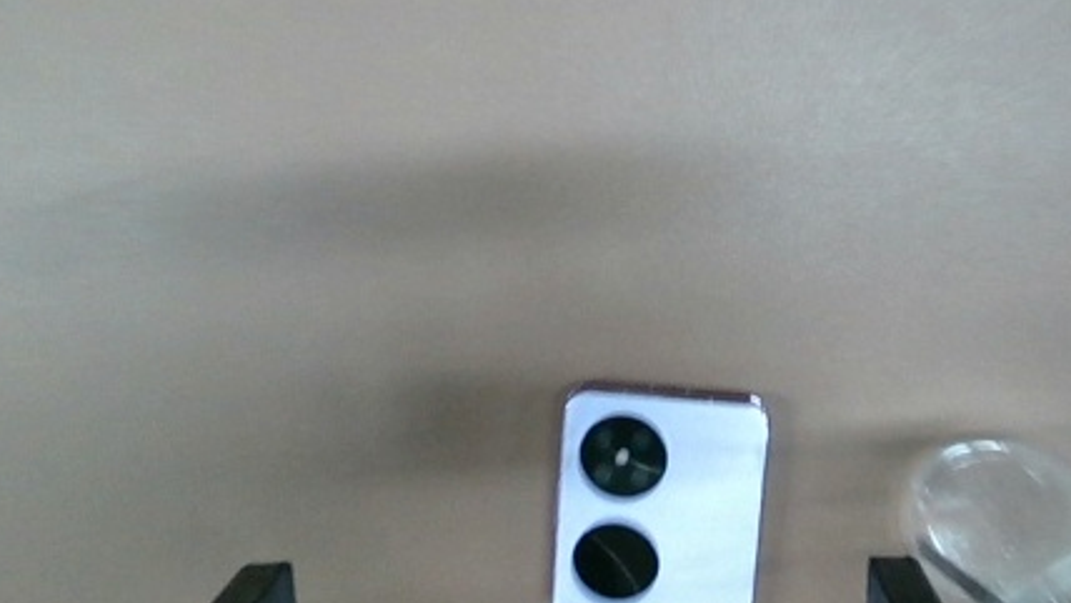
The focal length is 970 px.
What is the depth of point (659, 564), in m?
0.357
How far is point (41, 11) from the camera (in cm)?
36.1
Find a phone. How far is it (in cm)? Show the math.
Position in the image: (659, 511)
Endpoints: (557, 500), (762, 516)
Span in the image = √((762 - 557)² + (516 - 500)²) = 206 px
Physical span ≈ 7.5 cm
Depth = focal length · physical span / span in the image = 970 · 7.5 / 206 = 35.3 cm
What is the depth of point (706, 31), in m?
0.351
